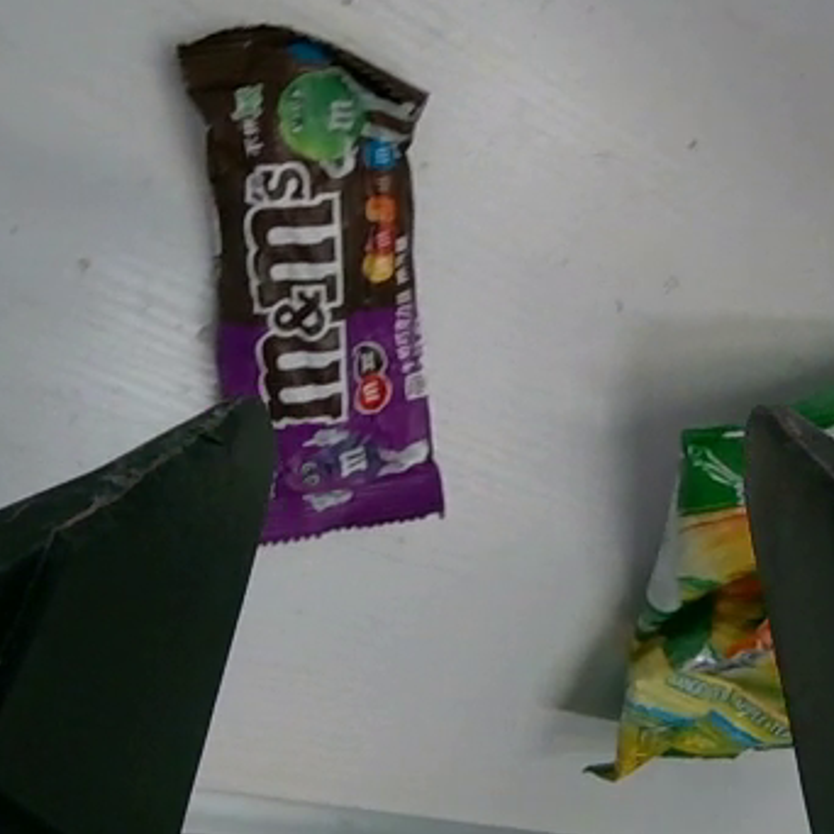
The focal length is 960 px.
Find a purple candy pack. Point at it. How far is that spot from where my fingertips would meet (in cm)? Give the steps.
Where the fingertips would meet: at (503, 424), depth ≈ 14.9 cm
Purple candy pack: at (308, 125), depth ≈ 23.2 cm
Forward = object depth - fingertip depth = 23.2 - 14.9 = 8.3 cm
Right of the fingertips ≈ -5.0 cm
Down from the fingertips ≈ -6.3 cm
Distance = sqrt(forward^2 + right^2 + down^2) = sqrt(8.3^2 + (-5.0)^2 + (-6.3)^2) = 11.6 cm
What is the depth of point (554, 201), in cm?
28.5
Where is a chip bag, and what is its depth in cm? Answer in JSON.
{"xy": [705, 691], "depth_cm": 33.1}
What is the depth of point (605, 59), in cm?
27.9
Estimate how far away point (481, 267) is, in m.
0.281
